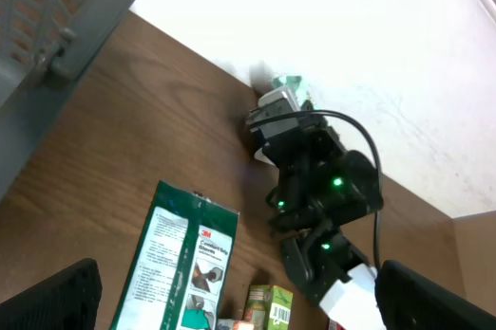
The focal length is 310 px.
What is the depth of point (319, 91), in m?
0.606
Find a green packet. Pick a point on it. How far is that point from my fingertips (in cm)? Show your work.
Where the fingertips would meet: at (233, 276), depth ≈ 9.5 cm
Green packet: at (175, 280), depth ≈ 39.5 cm
Ahead = object depth − fingertip depth = 39.5 − 9.5 = 30.0 cm
Right of the fingertips ≈ -7.7 cm
Down from the fingertips ≈ 11.1 cm
Distance = √(ahead² + right² + down²) = √(30.0² + (-7.7)² + 11.1²) = 32.9 cm
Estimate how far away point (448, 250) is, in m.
0.922
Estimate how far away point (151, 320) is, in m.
0.361
